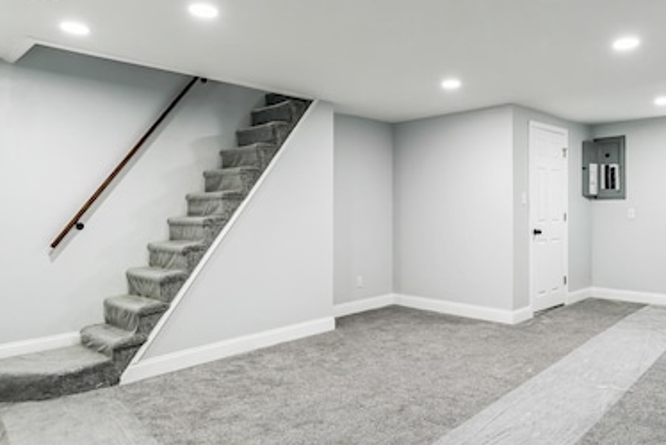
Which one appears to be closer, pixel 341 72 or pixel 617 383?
pixel 617 383

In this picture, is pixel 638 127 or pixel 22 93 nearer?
pixel 22 93

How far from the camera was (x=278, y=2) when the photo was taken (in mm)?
2643

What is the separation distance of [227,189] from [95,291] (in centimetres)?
129

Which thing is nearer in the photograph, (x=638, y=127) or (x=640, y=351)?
(x=640, y=351)

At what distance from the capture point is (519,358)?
12.7 ft

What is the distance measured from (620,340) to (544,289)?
1309 millimetres

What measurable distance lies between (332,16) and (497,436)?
2.42m

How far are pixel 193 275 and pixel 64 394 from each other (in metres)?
1.10

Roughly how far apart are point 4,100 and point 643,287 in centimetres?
662

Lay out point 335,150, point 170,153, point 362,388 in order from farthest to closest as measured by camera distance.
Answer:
point 335,150, point 170,153, point 362,388

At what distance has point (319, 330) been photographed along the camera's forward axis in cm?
496

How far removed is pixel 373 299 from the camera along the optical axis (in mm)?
6060

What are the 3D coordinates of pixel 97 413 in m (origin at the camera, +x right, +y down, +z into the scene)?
(-1.36, 1.12, 3.21)

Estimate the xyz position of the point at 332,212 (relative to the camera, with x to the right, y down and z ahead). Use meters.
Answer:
(0.02, -0.10, 5.13)

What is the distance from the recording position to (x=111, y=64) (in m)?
4.31

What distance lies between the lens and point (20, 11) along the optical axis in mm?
2945

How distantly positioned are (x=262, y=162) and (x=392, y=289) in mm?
2595

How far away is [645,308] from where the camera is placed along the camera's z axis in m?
5.46

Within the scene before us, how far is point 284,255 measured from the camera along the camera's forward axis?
15.5ft

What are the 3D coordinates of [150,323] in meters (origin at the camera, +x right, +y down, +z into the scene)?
(-1.28, 0.72, 3.86)

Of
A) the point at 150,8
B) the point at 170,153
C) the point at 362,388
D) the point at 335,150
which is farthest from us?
the point at 335,150

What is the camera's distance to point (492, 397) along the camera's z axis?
10.2 ft
